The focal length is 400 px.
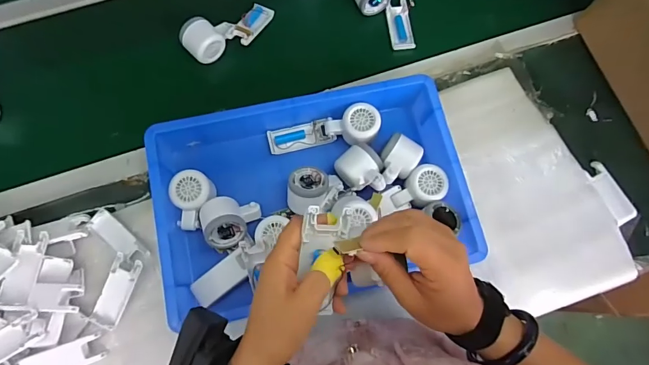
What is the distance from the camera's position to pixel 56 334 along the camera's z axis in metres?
0.545

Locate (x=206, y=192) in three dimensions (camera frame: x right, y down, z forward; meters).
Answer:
(-0.167, 0.014, 0.564)

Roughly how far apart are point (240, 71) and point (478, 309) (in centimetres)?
63.6

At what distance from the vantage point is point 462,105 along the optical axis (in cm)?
67.0

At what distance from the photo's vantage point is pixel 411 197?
585mm

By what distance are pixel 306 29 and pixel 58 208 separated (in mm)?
530

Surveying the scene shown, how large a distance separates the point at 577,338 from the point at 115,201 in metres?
1.448

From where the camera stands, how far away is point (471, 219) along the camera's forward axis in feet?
1.824

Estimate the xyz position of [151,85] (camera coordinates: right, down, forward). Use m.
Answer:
(-0.317, -0.177, 0.730)

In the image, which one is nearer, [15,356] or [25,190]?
[15,356]

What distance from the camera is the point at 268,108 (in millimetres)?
599

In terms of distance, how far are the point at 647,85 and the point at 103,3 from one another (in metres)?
0.897

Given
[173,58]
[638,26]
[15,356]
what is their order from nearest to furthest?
[15,356]
[638,26]
[173,58]

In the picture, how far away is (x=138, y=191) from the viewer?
24.62 inches

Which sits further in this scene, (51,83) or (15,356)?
(51,83)

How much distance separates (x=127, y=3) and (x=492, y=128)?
2.174 ft

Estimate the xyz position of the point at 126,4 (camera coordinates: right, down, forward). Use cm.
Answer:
(-34.9, -31.4, 70.3)

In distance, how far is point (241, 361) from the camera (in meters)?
0.310

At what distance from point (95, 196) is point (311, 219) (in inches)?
17.65

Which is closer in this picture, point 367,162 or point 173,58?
point 367,162

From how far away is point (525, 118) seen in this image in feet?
2.146

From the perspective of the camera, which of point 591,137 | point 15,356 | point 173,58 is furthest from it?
point 173,58

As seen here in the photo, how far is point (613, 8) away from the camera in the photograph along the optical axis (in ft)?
2.065
